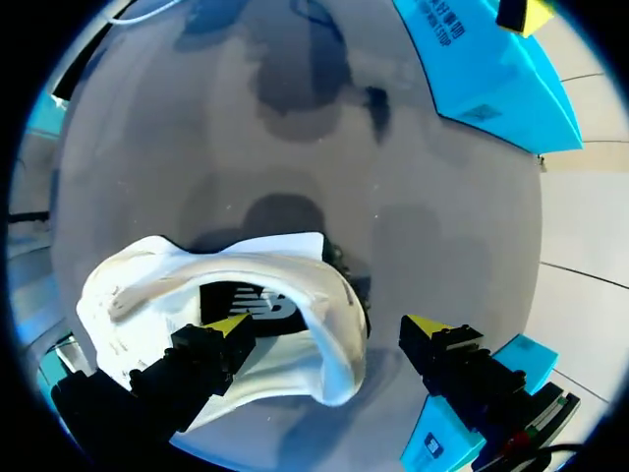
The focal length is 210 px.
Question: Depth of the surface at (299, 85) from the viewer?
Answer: Roughly 15.5 cm from the viewpoint.

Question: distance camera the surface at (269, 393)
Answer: Around 9.6 cm.

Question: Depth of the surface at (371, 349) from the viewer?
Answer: 20.4 cm.

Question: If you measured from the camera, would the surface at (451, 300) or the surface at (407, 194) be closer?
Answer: The surface at (407, 194).

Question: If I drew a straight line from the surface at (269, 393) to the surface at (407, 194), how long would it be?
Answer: They're about 19.9 cm apart.

